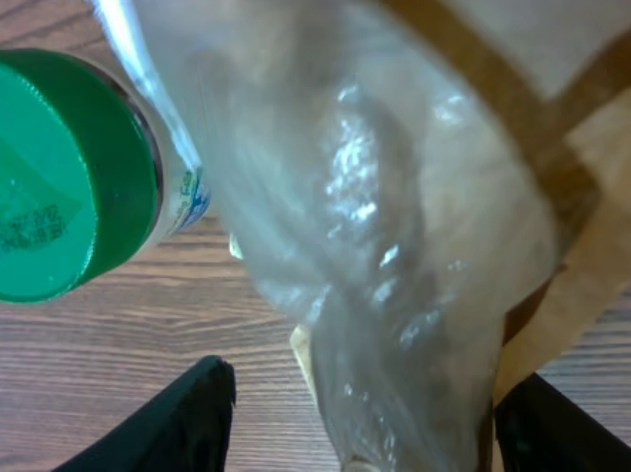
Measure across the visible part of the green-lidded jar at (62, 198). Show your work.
Physical size ≈ 6.3 cm
Opposite edges: (62, 53), (62, 294)
Size in the image = 294 - 53 = 241 px
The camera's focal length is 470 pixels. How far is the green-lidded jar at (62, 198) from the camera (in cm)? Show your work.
Distance = focal length * physical size / size in the image = 470 * 6.3 / 241 = 12.3 cm
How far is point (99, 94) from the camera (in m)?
0.117
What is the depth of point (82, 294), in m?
0.229
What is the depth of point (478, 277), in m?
0.175
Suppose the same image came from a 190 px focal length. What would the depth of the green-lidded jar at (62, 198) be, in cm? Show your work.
Distance = focal length * physical size / size in the image = 190 * 6.3 / 241 = 5.0 cm
